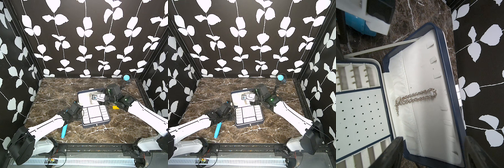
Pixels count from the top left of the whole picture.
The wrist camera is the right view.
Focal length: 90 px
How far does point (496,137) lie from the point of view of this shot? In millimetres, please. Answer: Around 392 mm
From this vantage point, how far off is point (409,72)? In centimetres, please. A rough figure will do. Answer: Around 22 cm
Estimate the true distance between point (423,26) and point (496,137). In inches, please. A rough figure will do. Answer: Around 21 in
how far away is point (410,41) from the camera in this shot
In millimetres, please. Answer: Around 192 mm
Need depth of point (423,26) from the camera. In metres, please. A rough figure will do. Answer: Around 0.16 m
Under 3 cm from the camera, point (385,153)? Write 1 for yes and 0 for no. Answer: 0
